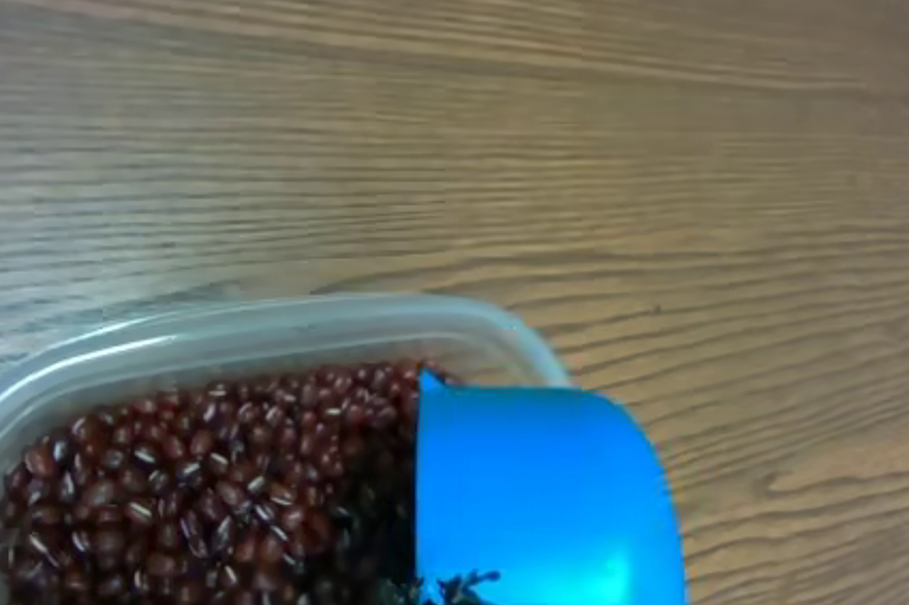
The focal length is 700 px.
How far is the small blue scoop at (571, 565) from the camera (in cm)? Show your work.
Actual size ≈ 4.0 cm
Opposite edges: (418, 565), (681, 565)
Size in the image = 681 - 418 = 263 px
Depth = focal length · actual size / size in the image = 700 · 4.0 / 263 = 10.6 cm
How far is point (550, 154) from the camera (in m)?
0.301
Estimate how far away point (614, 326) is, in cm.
30.4
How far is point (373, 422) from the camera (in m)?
0.195
